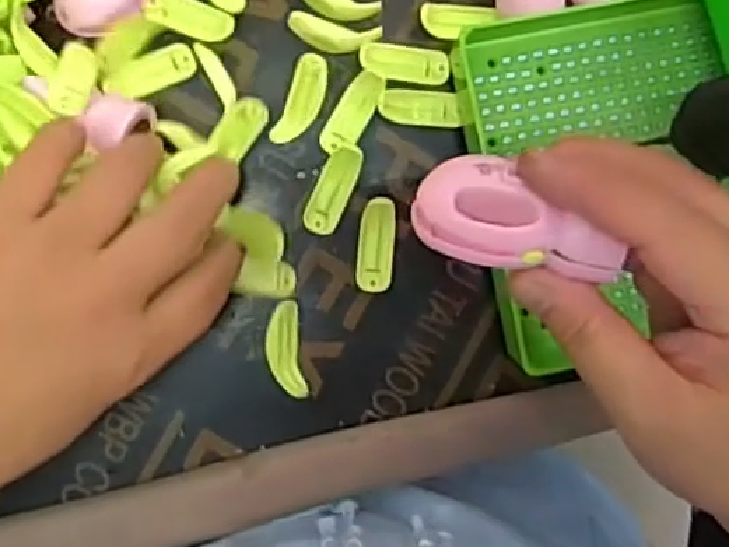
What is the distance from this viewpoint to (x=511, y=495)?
44.4 cm

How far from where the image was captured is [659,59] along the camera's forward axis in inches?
15.36

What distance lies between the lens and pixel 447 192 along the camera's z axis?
273 millimetres

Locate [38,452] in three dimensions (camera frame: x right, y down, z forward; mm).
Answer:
(-112, 61, 300)

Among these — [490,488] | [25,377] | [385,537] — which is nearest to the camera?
[25,377]

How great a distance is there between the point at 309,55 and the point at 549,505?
25.6cm

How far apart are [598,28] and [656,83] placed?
0.122 ft

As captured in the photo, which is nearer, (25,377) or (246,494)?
(25,377)

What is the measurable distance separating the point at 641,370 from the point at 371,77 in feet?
0.572

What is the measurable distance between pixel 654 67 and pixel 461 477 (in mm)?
216

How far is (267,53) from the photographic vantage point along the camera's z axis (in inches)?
15.15

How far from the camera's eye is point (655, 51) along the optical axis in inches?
15.32

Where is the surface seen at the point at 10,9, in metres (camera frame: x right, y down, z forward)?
(-0.141, -0.105, 0.332)

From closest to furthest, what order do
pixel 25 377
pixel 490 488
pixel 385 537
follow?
1. pixel 25 377
2. pixel 385 537
3. pixel 490 488

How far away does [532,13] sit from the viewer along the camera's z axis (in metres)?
0.375

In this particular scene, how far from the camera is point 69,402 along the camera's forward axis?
0.990 feet

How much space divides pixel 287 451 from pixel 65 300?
0.133 meters

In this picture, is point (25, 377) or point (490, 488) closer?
point (25, 377)

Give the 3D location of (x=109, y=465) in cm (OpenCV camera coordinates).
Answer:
(-11.4, 8.5, 39.0)

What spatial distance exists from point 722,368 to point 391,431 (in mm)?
163

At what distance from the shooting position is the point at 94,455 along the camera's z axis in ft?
1.277

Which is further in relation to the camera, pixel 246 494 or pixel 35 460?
pixel 246 494

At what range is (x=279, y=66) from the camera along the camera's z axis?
1.263 feet
